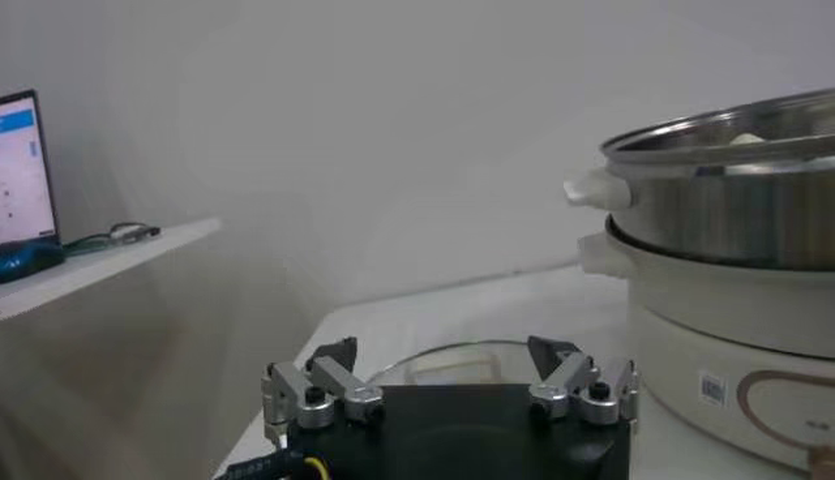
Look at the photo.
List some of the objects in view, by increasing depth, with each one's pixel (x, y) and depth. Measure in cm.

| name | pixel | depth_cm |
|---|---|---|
| white electric steamer pot | [720, 227] | 25.6 |
| black cable | [121, 232] | 58.4 |

